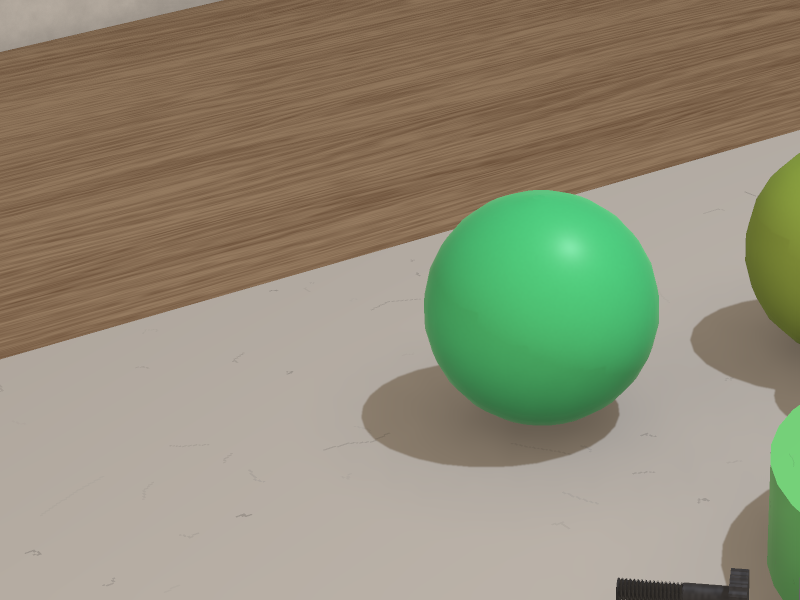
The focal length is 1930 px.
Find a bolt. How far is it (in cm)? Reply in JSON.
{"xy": [685, 589], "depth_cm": 38.6}
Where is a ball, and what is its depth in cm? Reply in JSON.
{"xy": [541, 307], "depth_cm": 43.8}
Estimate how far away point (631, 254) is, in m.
0.450
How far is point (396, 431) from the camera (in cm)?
47.2
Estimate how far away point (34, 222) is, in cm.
273.9
